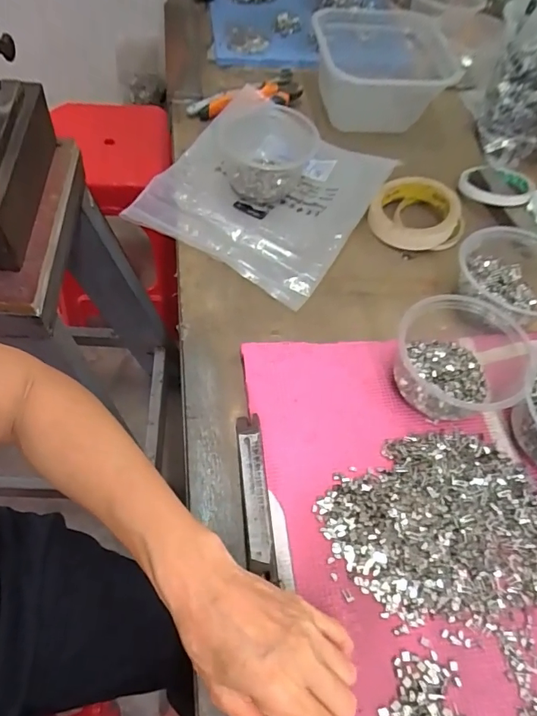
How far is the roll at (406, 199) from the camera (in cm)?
54.8
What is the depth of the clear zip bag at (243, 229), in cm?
54.6
